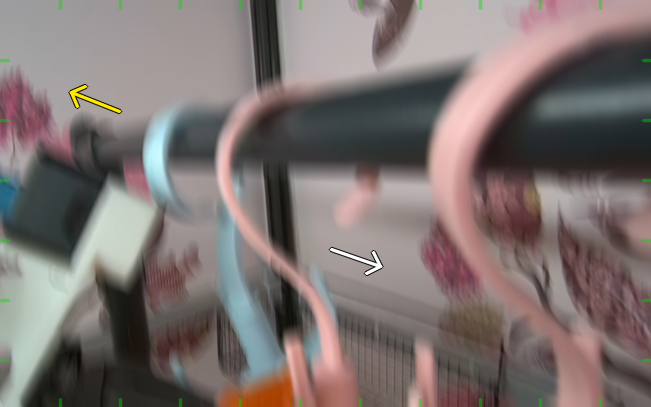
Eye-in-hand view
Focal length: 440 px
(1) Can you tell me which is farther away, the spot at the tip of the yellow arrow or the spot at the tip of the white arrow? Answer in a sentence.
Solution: Comparing the spot at the tip of the white arrow and the spot at the tip of the yellow arrow, the more distant object is the spot at the tip of the white arrow.
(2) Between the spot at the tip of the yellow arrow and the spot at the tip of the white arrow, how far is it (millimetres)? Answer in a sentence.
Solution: The spot at the tip of the white arrow and the spot at the tip of the yellow arrow sit about 467 mm from each other.
